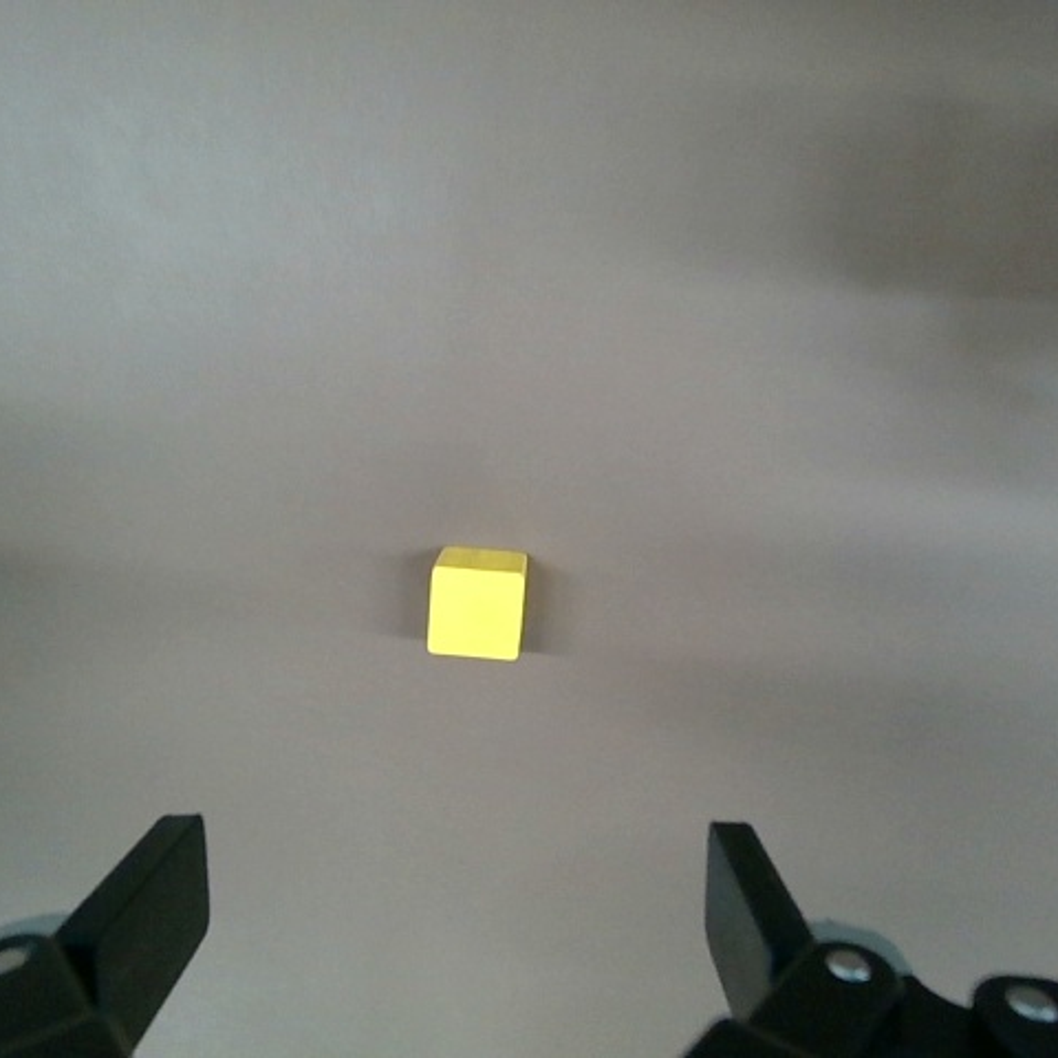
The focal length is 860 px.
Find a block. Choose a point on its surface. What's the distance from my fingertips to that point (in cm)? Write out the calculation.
Where the fingertips would meet: at (465, 843), depth: about 16.4 cm
Block: at (479, 602), depth: about 45.4 cm
Forward = object depth - fingertip depth = 45.4 - 16.4 = 29.0 cm
Right of the fingertips: about -1.1 cm
Down from the fingertips: about -2.2 cm
Distance = sqrt(forward^2 + right^2 + down^2) = sqrt(29.0^2 + (-1.1)^2 + (-2.2)^2) = 29.1 cm
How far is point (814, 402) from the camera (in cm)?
47.6
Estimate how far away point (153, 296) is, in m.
0.479
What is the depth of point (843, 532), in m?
0.491
